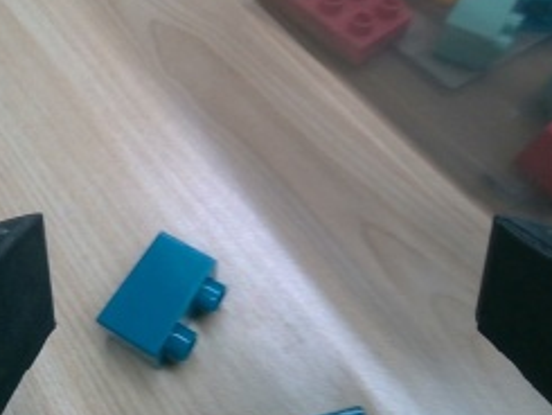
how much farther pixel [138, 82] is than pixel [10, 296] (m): 0.12
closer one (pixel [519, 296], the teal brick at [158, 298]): pixel [519, 296]
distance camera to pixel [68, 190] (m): 0.16
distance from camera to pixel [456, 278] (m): 0.16
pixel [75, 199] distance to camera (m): 0.16
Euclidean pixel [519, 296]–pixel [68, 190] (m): 0.14
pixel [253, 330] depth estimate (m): 0.14
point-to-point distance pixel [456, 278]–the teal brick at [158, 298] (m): 0.09
